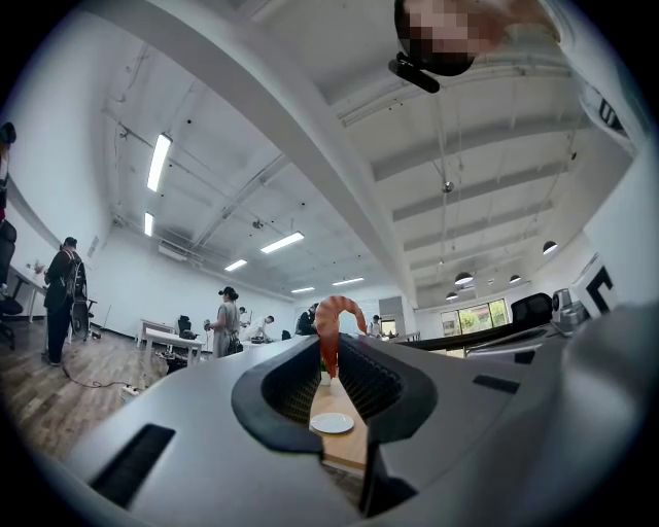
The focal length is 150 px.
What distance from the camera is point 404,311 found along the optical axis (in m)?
5.416

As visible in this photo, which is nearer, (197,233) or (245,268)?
(197,233)

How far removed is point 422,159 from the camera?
7.083 ft

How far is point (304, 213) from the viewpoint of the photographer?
3638 mm

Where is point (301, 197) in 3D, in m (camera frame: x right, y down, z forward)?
(-0.597, -1.375, 3.175)

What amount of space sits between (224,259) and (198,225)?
6.294 feet

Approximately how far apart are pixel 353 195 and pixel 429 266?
5.698 meters

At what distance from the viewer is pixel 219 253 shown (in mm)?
4977

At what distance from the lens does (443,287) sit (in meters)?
6.248

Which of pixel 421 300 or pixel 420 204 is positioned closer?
pixel 420 204

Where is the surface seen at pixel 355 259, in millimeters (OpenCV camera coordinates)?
(1020, -42, 5877)

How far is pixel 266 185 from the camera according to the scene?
2813 mm

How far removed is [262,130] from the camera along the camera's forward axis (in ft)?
2.524

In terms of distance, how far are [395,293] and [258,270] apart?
5709 mm

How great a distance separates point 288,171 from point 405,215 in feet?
9.469

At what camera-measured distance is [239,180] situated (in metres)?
2.470

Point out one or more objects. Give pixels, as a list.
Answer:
- orange-pink shrimp (332,326)
- plate (332,424)

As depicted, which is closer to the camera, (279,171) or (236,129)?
(236,129)
